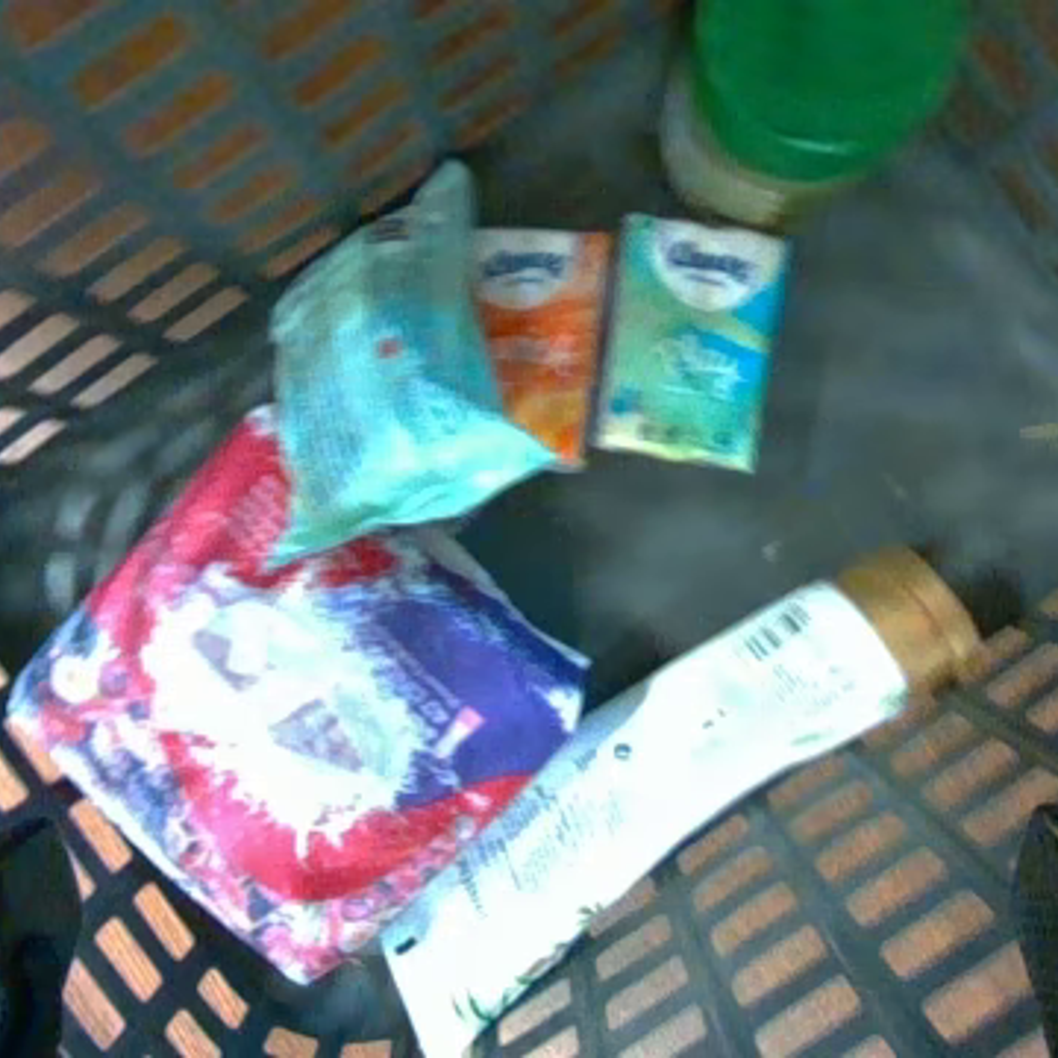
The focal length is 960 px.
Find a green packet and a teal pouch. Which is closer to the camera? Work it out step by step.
Green packet: at (703, 274), depth ≈ 29.4 cm
Teal pouch: at (404, 442), depth ≈ 23.8 cm
Compare the depths: 23.8 < 29.4
Closer to the camera: teal pouch
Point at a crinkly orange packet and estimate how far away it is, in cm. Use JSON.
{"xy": [539, 280], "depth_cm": 30.0}
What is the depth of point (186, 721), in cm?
27.3
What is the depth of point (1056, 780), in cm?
23.6
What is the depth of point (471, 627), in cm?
27.7
